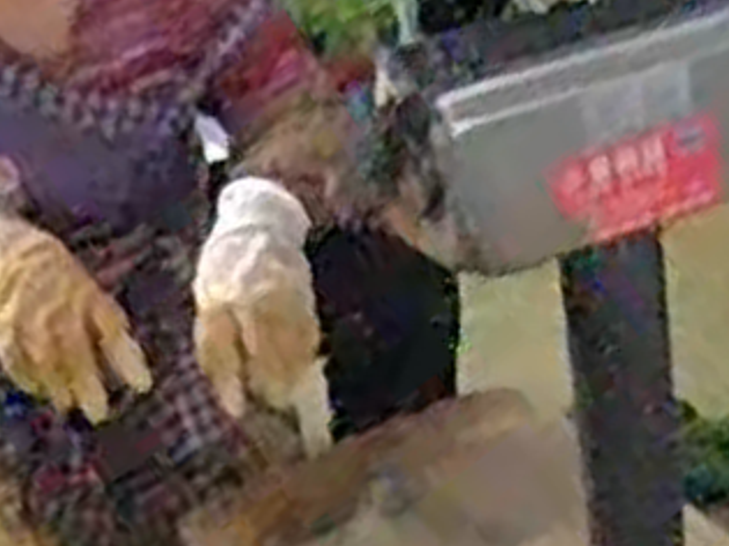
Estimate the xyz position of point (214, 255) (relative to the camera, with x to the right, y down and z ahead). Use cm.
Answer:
(-11.0, -1.3, 138.2)

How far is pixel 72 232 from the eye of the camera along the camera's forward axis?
1.520 metres

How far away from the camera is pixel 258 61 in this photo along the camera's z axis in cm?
154.6

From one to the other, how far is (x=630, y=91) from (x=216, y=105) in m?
0.748

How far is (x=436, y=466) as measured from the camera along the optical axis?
1.342 m

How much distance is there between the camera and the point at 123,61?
59.78 inches

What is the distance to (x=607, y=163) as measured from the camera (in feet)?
2.787

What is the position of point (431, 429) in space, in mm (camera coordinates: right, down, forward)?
(50, 118, 1368)

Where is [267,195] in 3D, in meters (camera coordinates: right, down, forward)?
(-0.071, -0.058, 1.380)

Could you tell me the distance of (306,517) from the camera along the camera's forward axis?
1313 mm

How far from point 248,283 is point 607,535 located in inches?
16.47

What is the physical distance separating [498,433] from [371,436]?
0.311ft

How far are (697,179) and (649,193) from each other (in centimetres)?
3.2

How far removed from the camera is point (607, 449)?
3.270 ft

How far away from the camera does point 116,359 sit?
1.282 metres

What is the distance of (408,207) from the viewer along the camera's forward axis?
85.6 centimetres
